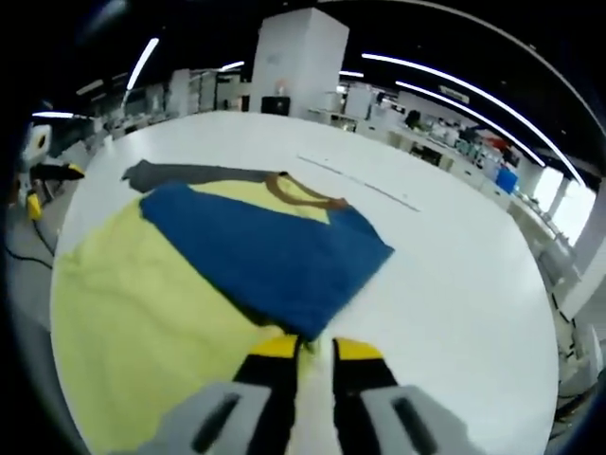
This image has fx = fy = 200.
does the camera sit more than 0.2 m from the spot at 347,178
yes
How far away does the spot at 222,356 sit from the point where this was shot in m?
0.106
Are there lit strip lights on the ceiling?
Yes, several long strip lights are glowing on the ceiling.
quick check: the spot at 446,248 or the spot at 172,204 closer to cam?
spot at 172,204
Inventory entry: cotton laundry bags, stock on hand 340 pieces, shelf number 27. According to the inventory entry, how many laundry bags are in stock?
340 pieces
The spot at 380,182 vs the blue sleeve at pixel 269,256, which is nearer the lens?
blue sleeve at pixel 269,256
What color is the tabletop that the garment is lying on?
The tabletop is white.
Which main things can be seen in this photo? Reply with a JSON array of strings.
["shirt", "table", "gripper", "ceiling lights", "pillar", "workbenches"]
